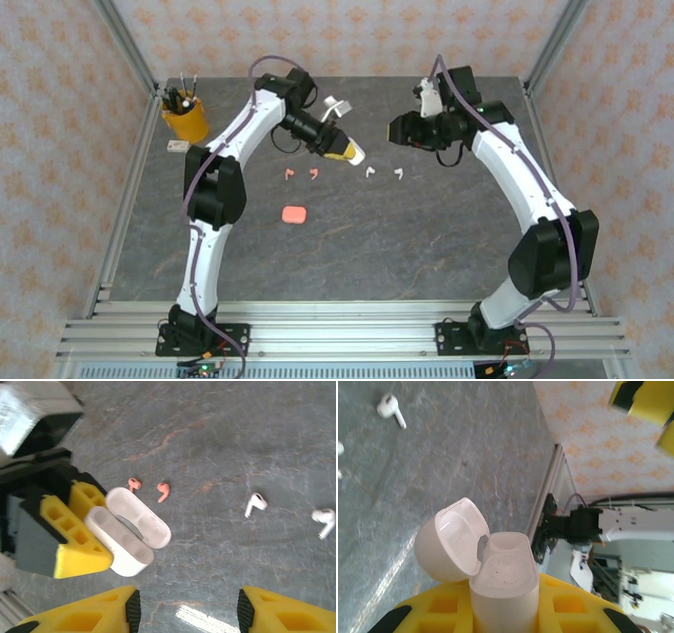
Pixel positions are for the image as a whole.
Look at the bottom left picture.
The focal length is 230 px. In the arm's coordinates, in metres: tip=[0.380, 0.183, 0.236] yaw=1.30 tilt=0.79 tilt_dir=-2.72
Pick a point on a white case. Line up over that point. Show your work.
White case: at (127, 541)
Going straight down, the gripper lands at: (289, 557)
Gap right in the picture ≈ -0.081 m
Gap up in the picture ≈ 0.021 m
Picture right, in the arm's axes = (cos(yaw), sin(yaw)) = (cos(1.30), sin(1.30)) = (0.267, 0.964)
Picture up, in the arm's axes = (-sin(yaw), cos(yaw)) = (-0.964, 0.267)
Move = gap right · picture right + gap up · picture up = -0.081 · (0.267, 0.964) + 0.021 · (-0.964, 0.267) = (-0.042, -0.072) m
Target = tip + move = (0.380, 0.183) + (-0.042, -0.072) = (0.338, 0.111) m
Length of the move = √((-0.042)² + (-0.072)²) = 0.083 m
Lined up before the move (within 0.02 m)? 0.083 ≥ 0.02, so no
